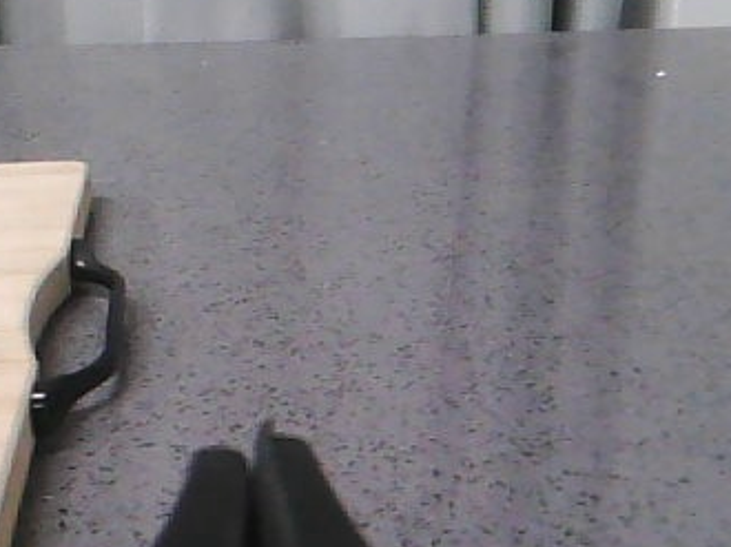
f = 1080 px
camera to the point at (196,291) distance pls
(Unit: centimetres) about 38.5 cm
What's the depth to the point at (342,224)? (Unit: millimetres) about 442 mm
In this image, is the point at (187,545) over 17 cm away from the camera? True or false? false
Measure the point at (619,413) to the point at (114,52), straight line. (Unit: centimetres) about 50.5 cm
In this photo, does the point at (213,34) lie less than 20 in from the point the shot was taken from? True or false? false
